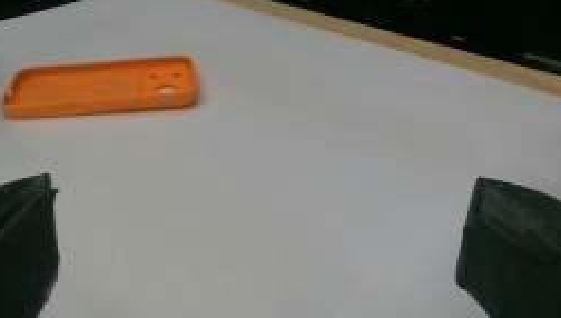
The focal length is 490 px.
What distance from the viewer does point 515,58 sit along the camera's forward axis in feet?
5.651

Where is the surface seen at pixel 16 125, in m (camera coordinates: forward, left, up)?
(0.336, 0.195, 0.025)

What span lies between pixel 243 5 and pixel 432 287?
49.4 centimetres

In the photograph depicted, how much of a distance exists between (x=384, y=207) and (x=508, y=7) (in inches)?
66.78

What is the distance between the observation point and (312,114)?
37.5cm

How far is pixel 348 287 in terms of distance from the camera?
0.233 metres

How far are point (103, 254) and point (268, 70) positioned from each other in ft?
0.829

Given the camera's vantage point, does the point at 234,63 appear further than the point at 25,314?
Yes

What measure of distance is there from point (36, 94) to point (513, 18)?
1.694 meters

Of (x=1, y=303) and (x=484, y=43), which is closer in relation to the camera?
(x=1, y=303)

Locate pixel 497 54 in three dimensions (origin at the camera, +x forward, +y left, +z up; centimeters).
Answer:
(182.2, -74.4, 36.3)

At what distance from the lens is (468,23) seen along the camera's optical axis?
1.991 metres

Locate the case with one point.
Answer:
[101, 87]

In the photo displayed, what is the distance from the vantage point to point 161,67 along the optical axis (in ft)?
1.371

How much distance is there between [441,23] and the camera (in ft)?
6.905

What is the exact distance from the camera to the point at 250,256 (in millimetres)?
245

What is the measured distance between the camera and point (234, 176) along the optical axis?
301 millimetres

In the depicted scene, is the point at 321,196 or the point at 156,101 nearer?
the point at 321,196
